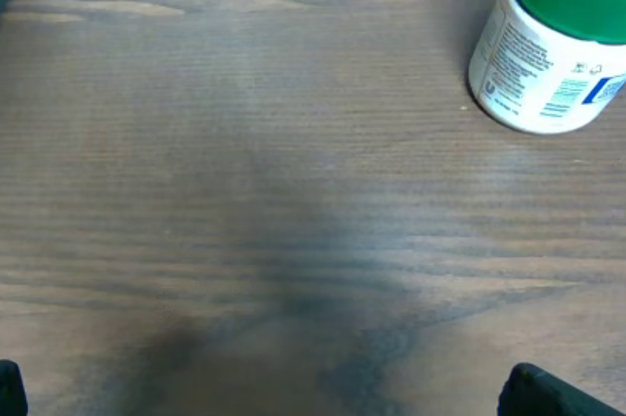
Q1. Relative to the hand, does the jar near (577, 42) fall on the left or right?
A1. Right.

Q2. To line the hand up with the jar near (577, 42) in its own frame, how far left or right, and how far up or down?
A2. Right: 12.6 cm, up: 4.7 cm.

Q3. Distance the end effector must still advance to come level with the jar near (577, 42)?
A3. About 13.5 cm.

